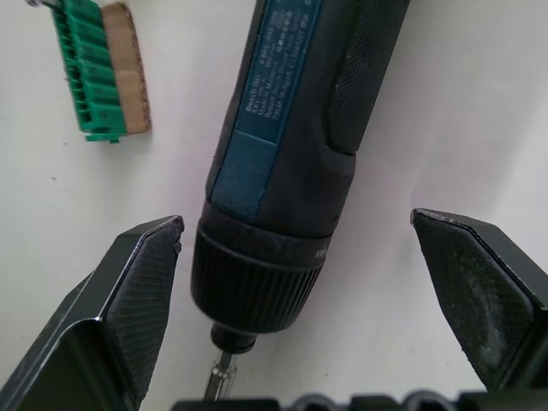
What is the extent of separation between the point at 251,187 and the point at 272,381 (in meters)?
0.077

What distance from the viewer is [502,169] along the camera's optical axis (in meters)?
0.101

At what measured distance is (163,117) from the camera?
114 mm

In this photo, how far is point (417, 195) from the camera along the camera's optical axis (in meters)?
0.105

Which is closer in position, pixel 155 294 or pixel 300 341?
pixel 155 294

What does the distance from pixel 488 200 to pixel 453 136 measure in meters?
0.023

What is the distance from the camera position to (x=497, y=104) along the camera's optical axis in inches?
3.82

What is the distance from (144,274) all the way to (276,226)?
0.033 metres

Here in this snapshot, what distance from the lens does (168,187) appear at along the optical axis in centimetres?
11.9

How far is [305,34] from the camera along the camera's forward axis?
76 mm

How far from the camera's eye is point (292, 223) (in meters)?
0.087

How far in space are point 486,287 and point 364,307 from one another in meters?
0.048

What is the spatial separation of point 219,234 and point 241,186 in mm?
14

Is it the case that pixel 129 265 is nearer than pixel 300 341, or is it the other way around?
pixel 129 265

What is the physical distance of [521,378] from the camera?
0.061m

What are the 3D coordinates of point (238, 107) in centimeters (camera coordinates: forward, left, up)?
(8.5, 0.9, 2.4)

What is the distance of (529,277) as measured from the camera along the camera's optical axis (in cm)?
6.2

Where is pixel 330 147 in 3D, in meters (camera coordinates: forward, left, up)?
(0.086, -0.015, 0.014)

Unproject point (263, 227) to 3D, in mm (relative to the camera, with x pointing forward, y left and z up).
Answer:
(86, 3, -6)

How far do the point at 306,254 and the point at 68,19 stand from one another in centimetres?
10.2

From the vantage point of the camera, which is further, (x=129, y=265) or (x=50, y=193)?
(x=50, y=193)
